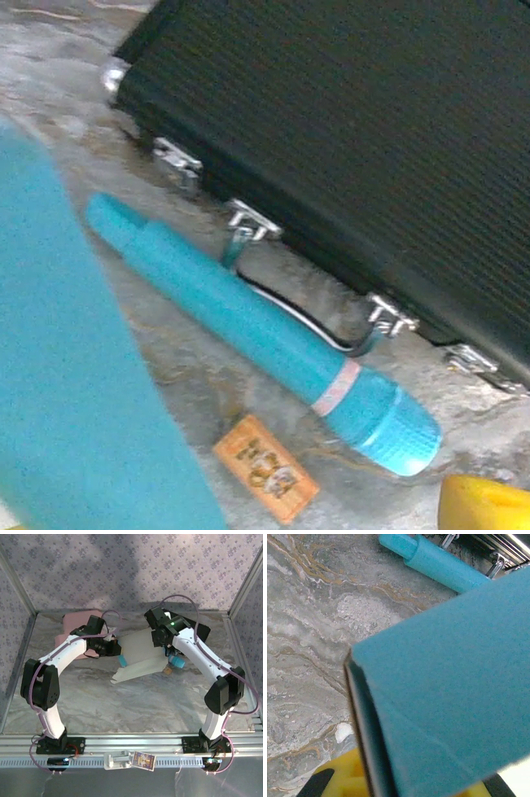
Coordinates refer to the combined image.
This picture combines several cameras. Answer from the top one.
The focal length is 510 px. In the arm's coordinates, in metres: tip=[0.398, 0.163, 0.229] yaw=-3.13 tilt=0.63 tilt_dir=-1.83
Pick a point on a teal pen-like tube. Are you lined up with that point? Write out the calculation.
Teal pen-like tube: at (266, 337)
Going straight down, the gripper lands at: (246, 433)
Offset right in the image ~ 0.010 m
Offset up in the image ~ 0.052 m
Image right, in the arm's axes = (cos(yaw), sin(yaw)) = (cos(-3.13), sin(-3.13)) = (-1.000, -0.012)
Image up, in the arm's axes = (-sin(yaw), cos(yaw)) = (0.012, -1.000)
Move = offset right * image right + offset up * image up = 0.010 * (-1.000, -0.012) + 0.052 * (0.012, -1.000) = (-0.009, -0.052) m
New position = tip + move = (0.398, 0.163) + (-0.009, -0.052) = (0.389, 0.111) m
Distance to move = sqrt((-0.009)**2 + (-0.052)**2) = 0.053 m
Lined up (within 0.02 m)? 0.053 >= 0.02, so no
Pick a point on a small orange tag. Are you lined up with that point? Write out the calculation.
Small orange tag: at (266, 469)
Going straight down, the gripper lands at: (246, 433)
Offset right in the image ~ 0.011 m
Offset up in the image ~ -0.020 m
Image right, in the arm's axes = (cos(yaw), sin(yaw)) = (cos(-3.13), sin(-3.13)) = (-1.000, -0.012)
Image up, in the arm's axes = (-sin(yaw), cos(yaw)) = (0.012, -1.000)
Move = offset right * image right + offset up * image up = 0.011 * (-1.000, -0.012) + (-0.020) * (0.012, -1.000) = (-0.011, 0.020) m
New position = tip + move = (0.398, 0.163) + (-0.011, 0.020) = (0.387, 0.183) m
Distance to move = sqrt((-0.011)**2 + 0.020**2) = 0.023 m
Lined up (within 0.02 m)? 0.023 >= 0.02, so no
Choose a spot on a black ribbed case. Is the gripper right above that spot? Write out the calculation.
Black ribbed case: at (409, 156)
Going straight down, the gripper lands at: (246, 433)
Offset right in the image ~ 0.085 m
Offset up in the image ~ 0.145 m
Image right, in the arm's axes = (cos(yaw), sin(yaw)) = (cos(-3.13), sin(-3.13)) = (-1.000, -0.012)
Image up, in the arm's axes = (-sin(yaw), cos(yaw)) = (0.012, -1.000)
Move = offset right * image right + offset up * image up = 0.085 * (-1.000, -0.012) + 0.145 * (0.012, -1.000) = (-0.083, -0.146) m
New position = tip + move = (0.398, 0.163) + (-0.083, -0.146) = (0.315, 0.017) m
Distance to move = sqrt((-0.083)**2 + (-0.146)**2) = 0.168 m
Lined up (within 0.02 m)? 0.168 >= 0.02, so no
